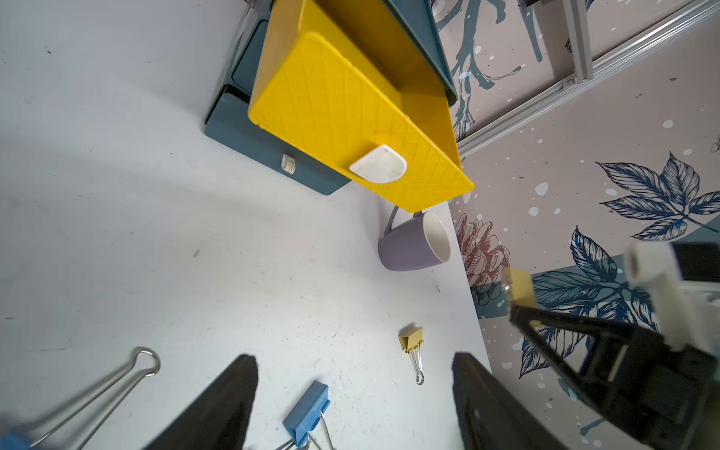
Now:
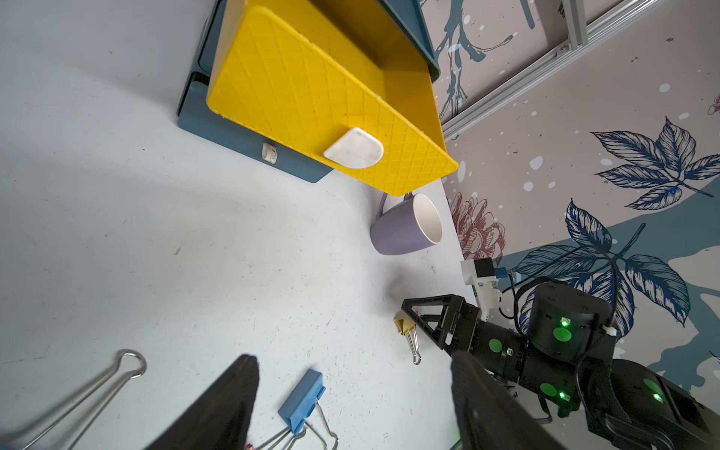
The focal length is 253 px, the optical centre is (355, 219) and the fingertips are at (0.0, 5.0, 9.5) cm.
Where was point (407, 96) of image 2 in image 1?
[425, 118]
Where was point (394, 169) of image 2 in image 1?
[413, 186]
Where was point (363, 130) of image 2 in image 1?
[390, 148]
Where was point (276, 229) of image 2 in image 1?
[290, 238]
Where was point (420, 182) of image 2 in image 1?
[435, 200]
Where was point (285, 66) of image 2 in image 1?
[326, 85]
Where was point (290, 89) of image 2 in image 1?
[327, 106]
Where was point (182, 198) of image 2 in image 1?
[203, 203]
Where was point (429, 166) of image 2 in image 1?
[446, 185]
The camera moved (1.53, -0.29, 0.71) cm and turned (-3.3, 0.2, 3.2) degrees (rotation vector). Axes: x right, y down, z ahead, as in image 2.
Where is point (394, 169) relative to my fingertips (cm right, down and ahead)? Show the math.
Same point in image 1: (413, 186)
Lens distortion: small
Corrected for the turn = (413, 186) rotated by (3.3, -0.2, -3.2) degrees = (410, 168)
Parallax in x = 410 - 394 = 16 px
Pixels from centre = 410 - 355 = 55 px
Depth = (focal length × move right - pixels from centre × move ahead) / parallax = (253 × 1.53 - 55 × 0.71) / 16 = (387.09 - 39.05) / 16 = 348.04 / 16 = 21.8 cm
Right of the camera ≈ 3.4 cm
Down from the camera ≈ -4.1 cm
From the fingertips = (right, down, depth) - fingertips = (3.4, -4.1, 21.8) - (0.0, 5.0, 9.5) = (3.4, -9.1, 12.3) cm
Between the fingers? no
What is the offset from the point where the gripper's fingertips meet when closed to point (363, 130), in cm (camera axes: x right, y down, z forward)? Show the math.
Same point in image 1: (390, 148)
Lens distortion: small
Corrected for the turn = (390, 148) rotated by (3.3, -0.2, -3.2) degrees = (385, 130)
Parallax in x = 385 - 363 = 22 px
Pixels from centre = 385 - 355 = 30 px
Depth = (focal length × move right - pixels from centre × move ahead) / parallax = (253 × 1.53 - 30 × 0.71) / 22 = (387.09 - 21.3) / 22 = 365.79 / 22 = 16.6 cm
Right of the camera ≈ 0.5 cm
Down from the camera ≈ -5.5 cm
From the fingertips = (right, down, depth) - fingertips = (0.5, -5.5, 16.6) - (0.0, 5.0, 9.5) = (0.5, -10.5, 7.1) cm
Between the fingers? no
